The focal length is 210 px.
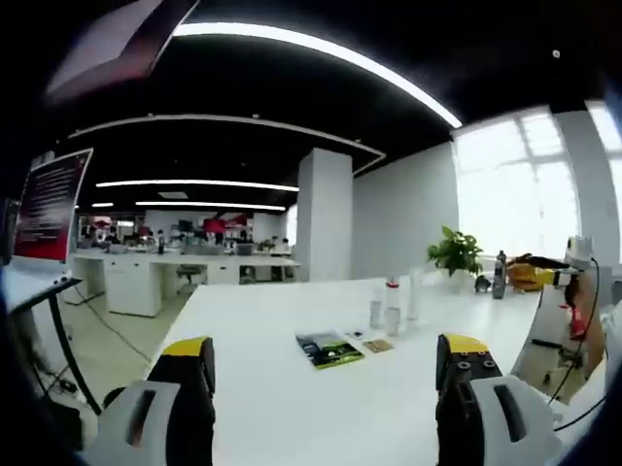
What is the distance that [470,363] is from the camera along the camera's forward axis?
0.060 m

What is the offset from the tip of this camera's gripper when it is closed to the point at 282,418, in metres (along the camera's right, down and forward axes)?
(-0.052, 0.201, 0.088)

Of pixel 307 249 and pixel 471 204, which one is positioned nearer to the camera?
pixel 471 204

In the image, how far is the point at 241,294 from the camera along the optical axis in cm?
92.1

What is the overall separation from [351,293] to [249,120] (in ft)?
8.347

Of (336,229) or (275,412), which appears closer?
(275,412)

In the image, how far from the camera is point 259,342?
46.3 centimetres

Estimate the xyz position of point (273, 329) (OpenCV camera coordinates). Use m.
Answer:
(-0.135, 0.250, 0.552)

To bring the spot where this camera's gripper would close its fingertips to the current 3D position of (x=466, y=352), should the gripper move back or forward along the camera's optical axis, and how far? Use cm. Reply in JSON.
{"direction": "back", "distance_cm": 5.5}

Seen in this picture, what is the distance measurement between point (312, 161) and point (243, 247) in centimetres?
220.7

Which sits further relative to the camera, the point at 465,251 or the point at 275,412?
the point at 465,251

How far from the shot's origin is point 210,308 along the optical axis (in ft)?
2.189

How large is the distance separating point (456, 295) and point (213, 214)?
536.8 centimetres

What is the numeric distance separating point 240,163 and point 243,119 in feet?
5.100

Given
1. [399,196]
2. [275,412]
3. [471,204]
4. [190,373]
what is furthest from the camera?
[399,196]

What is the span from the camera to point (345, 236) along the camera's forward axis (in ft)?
11.557

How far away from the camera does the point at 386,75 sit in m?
1.336

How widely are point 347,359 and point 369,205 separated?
3.820 metres

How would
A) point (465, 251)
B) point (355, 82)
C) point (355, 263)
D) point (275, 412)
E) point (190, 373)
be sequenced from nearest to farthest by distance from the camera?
1. point (190, 373)
2. point (275, 412)
3. point (465, 251)
4. point (355, 82)
5. point (355, 263)

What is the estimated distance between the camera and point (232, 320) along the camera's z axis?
0.581 meters

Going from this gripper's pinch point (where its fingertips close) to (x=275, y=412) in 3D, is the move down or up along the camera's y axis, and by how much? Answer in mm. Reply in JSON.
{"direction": "down", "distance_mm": 201}

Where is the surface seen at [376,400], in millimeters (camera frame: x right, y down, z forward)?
(92, 257, 256)

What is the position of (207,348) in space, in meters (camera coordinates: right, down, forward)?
(-0.061, 0.056, 0.089)

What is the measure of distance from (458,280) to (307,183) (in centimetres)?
292.3

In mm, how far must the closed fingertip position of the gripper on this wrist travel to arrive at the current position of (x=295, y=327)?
502

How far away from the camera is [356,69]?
1610mm

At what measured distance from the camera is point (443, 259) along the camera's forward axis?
1030 millimetres
